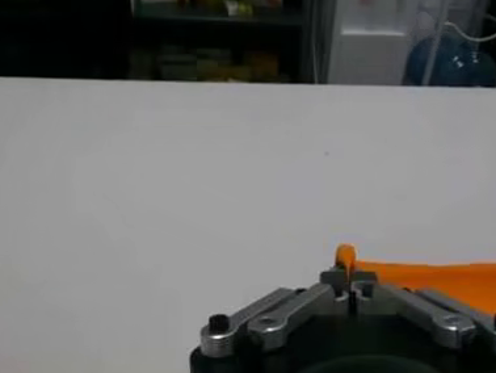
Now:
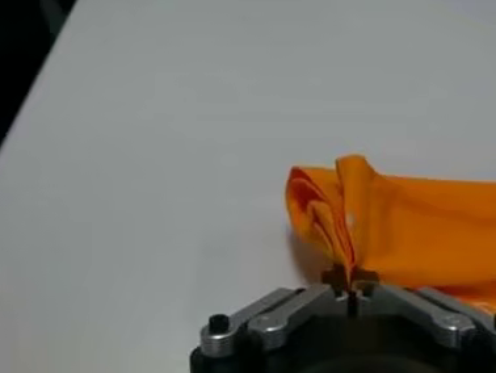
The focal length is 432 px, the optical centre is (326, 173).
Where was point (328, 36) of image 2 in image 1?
[259, 163]
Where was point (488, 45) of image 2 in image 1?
[487, 170]
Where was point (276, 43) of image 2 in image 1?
[178, 179]
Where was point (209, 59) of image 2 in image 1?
[65, 210]
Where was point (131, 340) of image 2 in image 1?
out of view
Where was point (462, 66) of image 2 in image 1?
[451, 208]
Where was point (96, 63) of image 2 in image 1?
out of view
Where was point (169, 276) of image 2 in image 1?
out of view
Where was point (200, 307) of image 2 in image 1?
out of view
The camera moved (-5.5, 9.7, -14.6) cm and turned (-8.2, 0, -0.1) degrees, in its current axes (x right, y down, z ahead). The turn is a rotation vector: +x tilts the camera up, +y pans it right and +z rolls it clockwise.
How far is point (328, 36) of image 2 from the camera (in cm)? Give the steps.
Match in image 1: (259, 163)
Lens distortion: small
With the camera's turn undone = (259, 163) rotated by (8.2, 0, 0.1) degrees = (258, 100)
Disparity in x = 258 - 328 = -70 px
Pixels from centre = 258 - 326 = -68 px
Depth = (focal length * move right - pixels from centre * move ahead) / disparity = (432 * (-5.5) - (-68) * (-14.6)) / (-70) = (-2376 - 992.8) / (-70) = -3368.8 / (-70) = 48.1 cm
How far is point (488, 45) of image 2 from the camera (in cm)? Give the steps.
Match in image 1: (487, 170)
Lens distortion: small
With the camera's turn undone = (487, 170) rotated by (8.2, 0, 0.1) degrees = (489, 108)
Disparity in y = 108 - 45 = 63 px
Pixels from centre = 108 - 173 = -65 px
Depth = (focal length * move down - pixels from centre * move ahead) / disparity = (432 * 9.7 - (-65) * (-14.6)) / 63 = (4190.4 - 949) / 63 = 3241.4 / 63 = 51.5 cm
